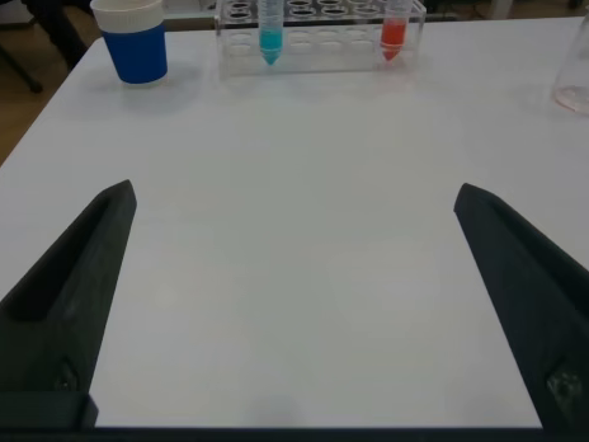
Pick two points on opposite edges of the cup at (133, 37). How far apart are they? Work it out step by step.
Physical size ≈ 6.3 cm
Endpoints: (106, 39), (164, 35)
Size in the image = √((164 - 106)² + (39 - 35)²) = 58 px
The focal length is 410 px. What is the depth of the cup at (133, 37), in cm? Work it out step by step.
Distance = focal length × physical size / size in the image = 410 × 6.3 / 58 = 44.5 cm
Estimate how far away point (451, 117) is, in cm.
43.1
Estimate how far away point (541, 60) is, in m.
0.527
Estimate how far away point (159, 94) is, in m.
0.480
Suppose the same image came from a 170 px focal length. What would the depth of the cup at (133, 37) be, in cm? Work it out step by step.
Distance = focal length × physical size / size in the image = 170 × 6.3 / 58 = 18.5 cm
